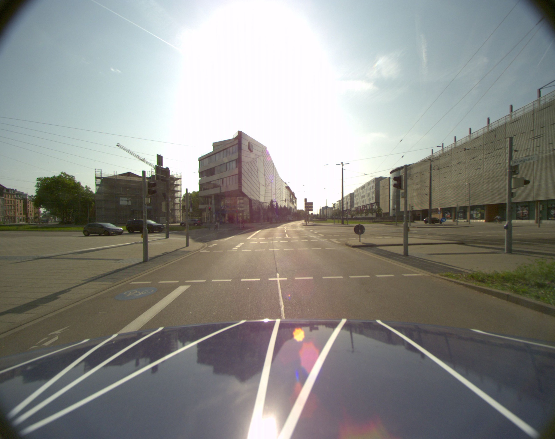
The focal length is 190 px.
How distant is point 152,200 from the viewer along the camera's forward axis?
57.6 m

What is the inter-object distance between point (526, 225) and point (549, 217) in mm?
5510

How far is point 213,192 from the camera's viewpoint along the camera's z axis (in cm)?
5451

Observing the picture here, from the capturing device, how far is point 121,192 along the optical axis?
55042 mm

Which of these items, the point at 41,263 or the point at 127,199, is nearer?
the point at 41,263

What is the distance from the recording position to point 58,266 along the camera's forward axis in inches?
275

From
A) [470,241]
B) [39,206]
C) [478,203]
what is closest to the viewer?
[470,241]

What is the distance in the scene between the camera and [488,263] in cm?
666

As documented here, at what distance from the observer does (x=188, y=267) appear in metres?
7.18

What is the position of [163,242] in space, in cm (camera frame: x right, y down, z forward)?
(-864, 156, 1459)

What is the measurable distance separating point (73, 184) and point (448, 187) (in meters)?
121

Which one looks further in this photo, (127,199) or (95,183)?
(127,199)

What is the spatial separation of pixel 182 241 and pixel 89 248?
558cm

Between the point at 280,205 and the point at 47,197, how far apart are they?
7315 centimetres

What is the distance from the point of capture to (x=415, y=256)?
8.03 meters

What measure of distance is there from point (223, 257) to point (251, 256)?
4.23 ft

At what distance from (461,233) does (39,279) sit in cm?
2754

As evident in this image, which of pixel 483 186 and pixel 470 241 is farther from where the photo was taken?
pixel 483 186

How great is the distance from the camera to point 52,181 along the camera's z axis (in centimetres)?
6578

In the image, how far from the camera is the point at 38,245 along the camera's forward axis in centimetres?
1241

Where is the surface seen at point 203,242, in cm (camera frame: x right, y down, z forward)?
(-581, 159, 1517)

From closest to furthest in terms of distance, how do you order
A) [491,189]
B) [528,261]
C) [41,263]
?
[528,261]
[41,263]
[491,189]

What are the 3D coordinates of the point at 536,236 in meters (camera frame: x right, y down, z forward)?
(20.25, 1.16, 15.28)
